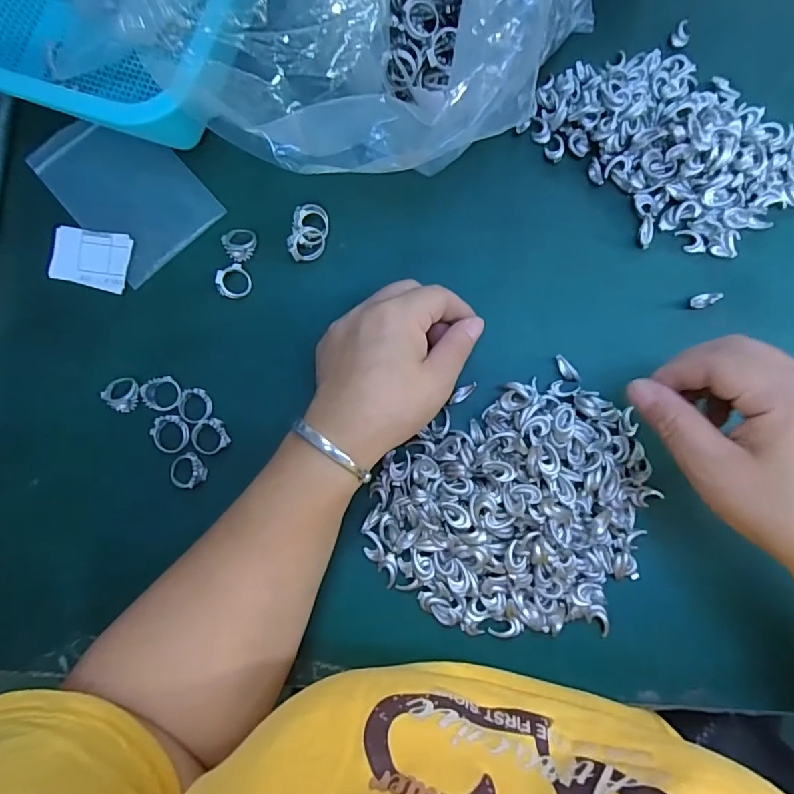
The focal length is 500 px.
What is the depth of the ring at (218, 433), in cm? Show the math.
Edges: (190, 438), (230, 438)
Physical size ≈ 2.6 cm
Apparent size = 230 - 190 = 40 px
Distance from the camera = focal length · physical size / apparent size = 500 · 2.6 / 40 = 32.5 cm
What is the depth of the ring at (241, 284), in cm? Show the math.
Edges: (213, 281), (252, 281)
Physical size ≈ 2.5 cm
Apparent size = 252 - 213 = 39 px
Distance from the camera = focal length · physical size / apparent size = 500 · 2.5 / 39 = 32.1 cm
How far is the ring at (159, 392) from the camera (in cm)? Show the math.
Edges: (139, 393), (182, 393)
Physical size ≈ 2.7 cm
Apparent size = 182 - 139 = 43 px
Distance from the camera = focal length · physical size / apparent size = 500 · 2.7 / 43 = 31.4 cm
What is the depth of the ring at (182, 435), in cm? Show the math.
Edges: (149, 433), (190, 434)
Physical size ≈ 2.6 cm
Apparent size = √((190 - 149)² + (434 - 433)²) = 41 px
Distance from the camera = focal length · physical size / apparent size = 500 · 2.6 / 41 = 31.7 cm
